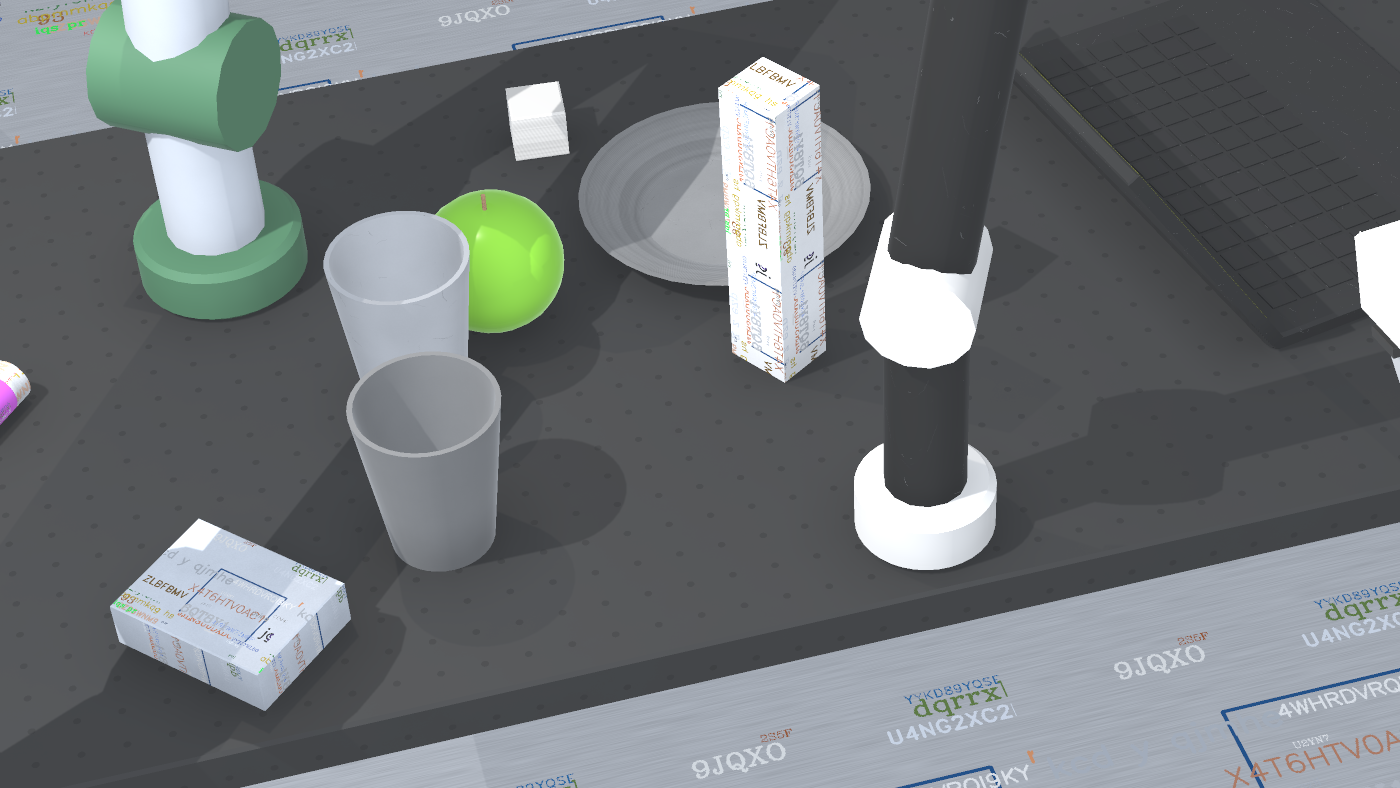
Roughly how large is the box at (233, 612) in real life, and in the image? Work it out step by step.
Actual size ~ 10.2 cm
Edge pixels: (145, 571), (318, 653)
Size in the image = sqrt((318 - 145)**2 + (653 - 571)**2) = 191 px
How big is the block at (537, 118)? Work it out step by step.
Actual size ~ 4.4 cm
Edge pixels: (533, 85), (542, 157)
Size in the image = sqrt((542 - 533)**2 + (157 - 85)**2) = 73 px
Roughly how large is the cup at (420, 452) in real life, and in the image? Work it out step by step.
Actual size ~ 11.4 cm
Edge pixels: (416, 567), (425, 352)
Size in the image = sqrt((425 - 416)**2 + (567 - 352)**2) = 215 px
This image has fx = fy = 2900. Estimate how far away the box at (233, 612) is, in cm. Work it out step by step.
Distance = focal length * actual size / size in the image = 2900 * 10.2 / 191 = 154.9 cm
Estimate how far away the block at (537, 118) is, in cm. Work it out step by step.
Distance = focal length * actual size / size in the image = 2900 * 4.4 / 73 = 174.8 cm
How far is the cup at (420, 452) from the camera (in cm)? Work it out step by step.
Distance = focal length * actual size / size in the image = 2900 * 11.4 / 215 = 153.8 cm
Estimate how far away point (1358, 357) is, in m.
1.63
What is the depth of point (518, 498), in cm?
157.6
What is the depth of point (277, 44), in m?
1.64
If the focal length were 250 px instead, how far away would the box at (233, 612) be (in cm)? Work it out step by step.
Distance = focal length * actual size / size in the image = 250 * 10.2 / 191 = 13.4 cm
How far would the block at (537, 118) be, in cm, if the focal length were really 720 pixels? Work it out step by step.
Distance = focal length * actual size / size in the image = 720 * 4.4 / 73 = 43.4 cm
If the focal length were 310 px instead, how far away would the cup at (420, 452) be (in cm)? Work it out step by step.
Distance = focal length * actual size / size in the image = 310 * 11.4 / 215 = 16.4 cm
